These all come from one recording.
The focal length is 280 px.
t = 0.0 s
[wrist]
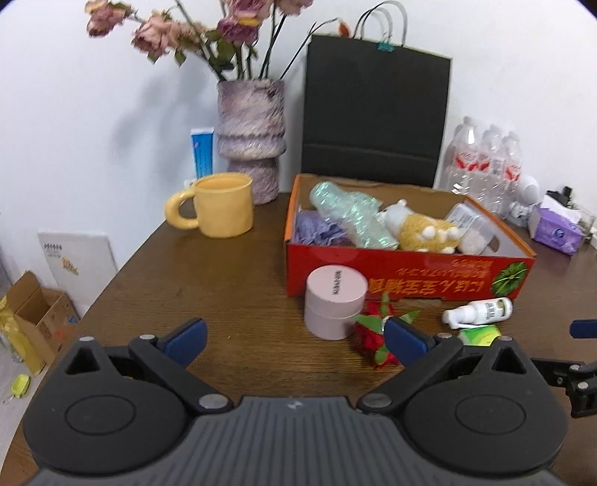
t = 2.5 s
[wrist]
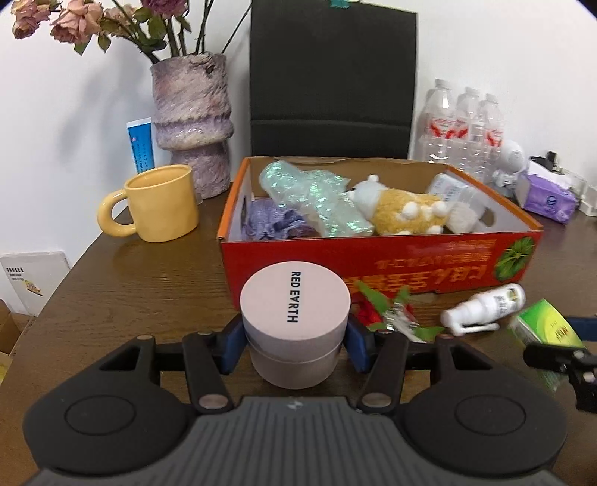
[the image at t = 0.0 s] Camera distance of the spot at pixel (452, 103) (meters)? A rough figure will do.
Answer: ~0.49 metres
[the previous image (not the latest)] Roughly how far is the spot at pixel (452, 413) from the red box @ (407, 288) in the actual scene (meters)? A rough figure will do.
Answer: ~0.26 metres
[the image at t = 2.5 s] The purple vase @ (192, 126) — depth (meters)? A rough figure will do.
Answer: ~0.36 metres
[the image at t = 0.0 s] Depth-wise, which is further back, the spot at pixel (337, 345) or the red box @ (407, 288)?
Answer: The red box @ (407, 288)
